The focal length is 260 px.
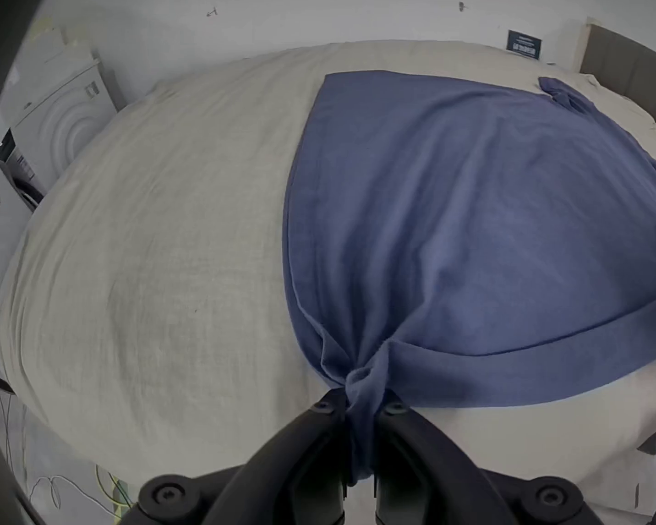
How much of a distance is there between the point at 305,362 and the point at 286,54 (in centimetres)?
89.0

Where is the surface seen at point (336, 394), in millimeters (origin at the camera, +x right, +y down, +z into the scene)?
(2, 54, 98)

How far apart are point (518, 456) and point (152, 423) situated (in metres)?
0.215

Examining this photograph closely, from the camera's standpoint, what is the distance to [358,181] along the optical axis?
19.3cm

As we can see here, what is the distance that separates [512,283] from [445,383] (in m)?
0.078

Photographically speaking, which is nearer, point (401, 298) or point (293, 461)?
point (293, 461)

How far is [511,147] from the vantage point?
204mm

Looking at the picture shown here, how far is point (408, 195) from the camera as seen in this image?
0.177m

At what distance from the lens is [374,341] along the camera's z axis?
129 mm

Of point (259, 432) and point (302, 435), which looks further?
point (259, 432)

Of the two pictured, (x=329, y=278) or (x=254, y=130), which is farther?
(x=254, y=130)

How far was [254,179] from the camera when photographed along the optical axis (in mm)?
222

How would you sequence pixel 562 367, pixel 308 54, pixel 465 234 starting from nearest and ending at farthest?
pixel 562 367 < pixel 465 234 < pixel 308 54

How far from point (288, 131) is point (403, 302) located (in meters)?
0.231

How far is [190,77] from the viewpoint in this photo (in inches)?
30.19

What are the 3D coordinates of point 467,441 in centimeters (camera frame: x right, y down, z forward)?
(6.9, 9.2, 9.8)

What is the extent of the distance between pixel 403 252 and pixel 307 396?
0.100 m

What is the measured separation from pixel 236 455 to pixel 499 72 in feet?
2.468

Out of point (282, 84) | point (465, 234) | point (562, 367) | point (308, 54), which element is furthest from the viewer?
point (308, 54)

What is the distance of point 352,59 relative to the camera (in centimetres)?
46.7

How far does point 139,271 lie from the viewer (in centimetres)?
18.3

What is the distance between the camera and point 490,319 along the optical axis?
126 millimetres

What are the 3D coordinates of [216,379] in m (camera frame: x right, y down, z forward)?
(-0.065, 0.064, 0.130)
